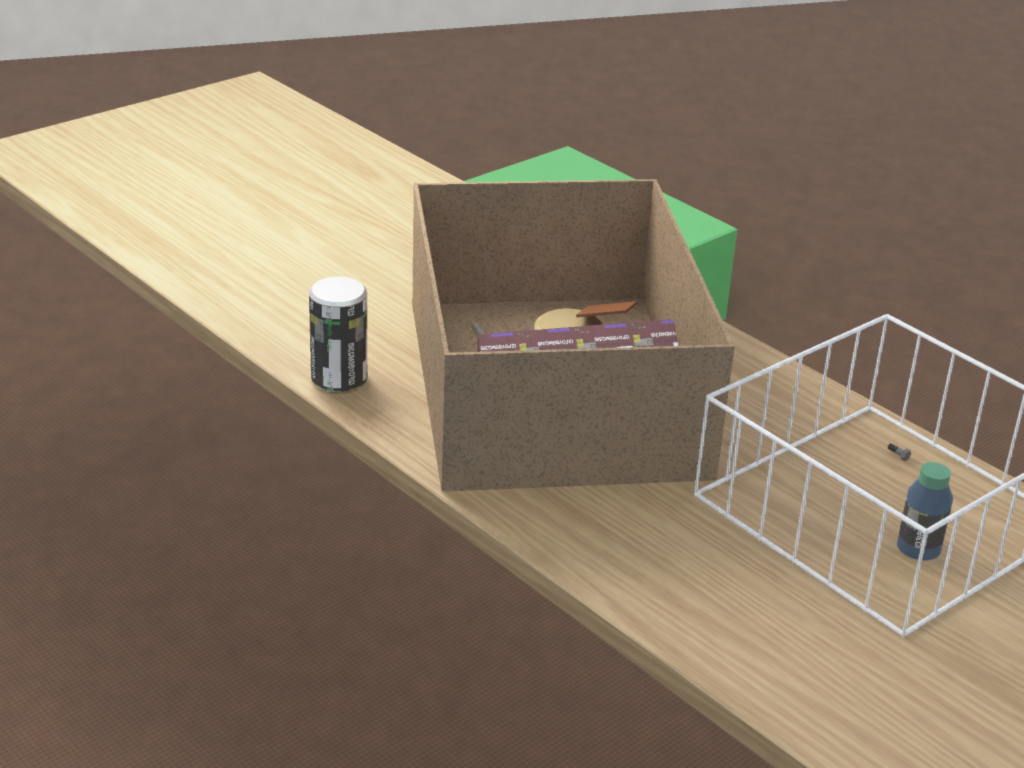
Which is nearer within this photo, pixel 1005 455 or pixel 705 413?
pixel 705 413

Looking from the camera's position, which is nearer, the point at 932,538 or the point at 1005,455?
the point at 932,538

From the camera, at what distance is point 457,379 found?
1.671 metres

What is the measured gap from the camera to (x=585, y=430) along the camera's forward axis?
1726 millimetres

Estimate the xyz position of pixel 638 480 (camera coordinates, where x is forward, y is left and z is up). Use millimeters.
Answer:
(1770, -136, -104)

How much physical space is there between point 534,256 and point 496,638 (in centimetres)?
92.3

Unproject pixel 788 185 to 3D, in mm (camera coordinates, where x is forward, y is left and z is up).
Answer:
(4335, -730, 524)

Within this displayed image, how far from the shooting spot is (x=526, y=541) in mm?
1678

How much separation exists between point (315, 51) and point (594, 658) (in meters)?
2.797

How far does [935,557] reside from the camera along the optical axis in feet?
5.521

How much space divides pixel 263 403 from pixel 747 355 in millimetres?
1554

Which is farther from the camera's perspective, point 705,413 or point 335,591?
point 335,591

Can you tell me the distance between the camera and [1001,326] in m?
3.745

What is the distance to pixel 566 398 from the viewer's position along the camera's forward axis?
1.701m

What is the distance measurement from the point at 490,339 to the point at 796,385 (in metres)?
0.337

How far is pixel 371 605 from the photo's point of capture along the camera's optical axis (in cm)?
282.5

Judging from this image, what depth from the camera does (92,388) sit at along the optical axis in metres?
3.362
